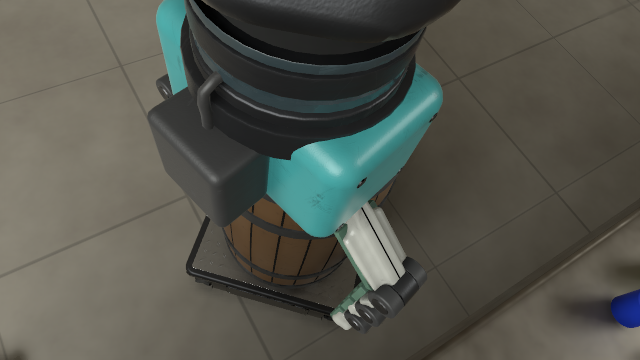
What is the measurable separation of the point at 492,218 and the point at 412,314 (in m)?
0.475

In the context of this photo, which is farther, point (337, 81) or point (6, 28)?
point (6, 28)

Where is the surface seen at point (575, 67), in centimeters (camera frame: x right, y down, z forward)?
(115.3, -50.8, 201.7)

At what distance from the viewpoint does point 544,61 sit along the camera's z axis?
6.582 ft

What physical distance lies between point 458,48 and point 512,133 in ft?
1.511

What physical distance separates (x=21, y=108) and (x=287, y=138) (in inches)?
68.83

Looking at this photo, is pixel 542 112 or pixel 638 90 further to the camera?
pixel 638 90

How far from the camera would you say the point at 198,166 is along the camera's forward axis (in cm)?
12.1

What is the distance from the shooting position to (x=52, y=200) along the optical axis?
4.570ft

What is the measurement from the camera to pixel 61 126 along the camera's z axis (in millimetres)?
1515

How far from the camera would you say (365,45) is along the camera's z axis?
10.0 centimetres

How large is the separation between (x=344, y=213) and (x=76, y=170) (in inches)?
60.38

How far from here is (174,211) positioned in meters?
1.433

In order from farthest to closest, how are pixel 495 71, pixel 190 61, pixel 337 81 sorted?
pixel 495 71, pixel 190 61, pixel 337 81

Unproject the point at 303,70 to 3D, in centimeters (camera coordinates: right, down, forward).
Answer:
(-0.4, -2.4, 9.8)

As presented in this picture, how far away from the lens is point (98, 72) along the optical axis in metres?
1.637

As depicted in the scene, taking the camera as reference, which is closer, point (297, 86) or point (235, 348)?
point (297, 86)

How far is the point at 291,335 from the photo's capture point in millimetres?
1309

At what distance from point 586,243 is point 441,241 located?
2.992 ft

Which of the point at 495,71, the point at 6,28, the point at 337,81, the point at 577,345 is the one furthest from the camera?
the point at 495,71

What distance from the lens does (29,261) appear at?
1300 millimetres

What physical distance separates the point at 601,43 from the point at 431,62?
0.900 meters

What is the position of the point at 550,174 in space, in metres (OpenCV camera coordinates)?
(0.886, -0.021, 1.718)
